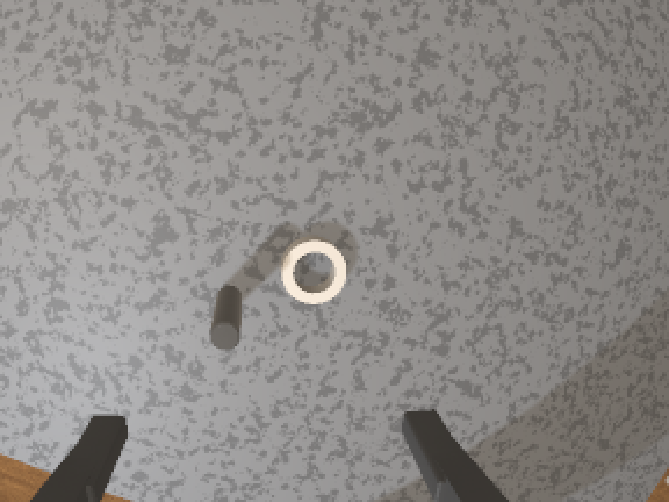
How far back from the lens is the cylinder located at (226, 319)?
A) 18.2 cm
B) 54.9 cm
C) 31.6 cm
C)
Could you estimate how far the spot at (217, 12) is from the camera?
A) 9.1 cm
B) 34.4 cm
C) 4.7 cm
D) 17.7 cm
B)
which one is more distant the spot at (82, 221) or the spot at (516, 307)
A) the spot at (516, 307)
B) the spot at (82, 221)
A)
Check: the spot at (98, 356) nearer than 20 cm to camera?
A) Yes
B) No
B)
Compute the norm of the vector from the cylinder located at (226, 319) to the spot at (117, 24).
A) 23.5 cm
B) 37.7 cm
A)
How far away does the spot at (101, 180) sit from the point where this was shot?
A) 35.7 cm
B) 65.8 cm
A)
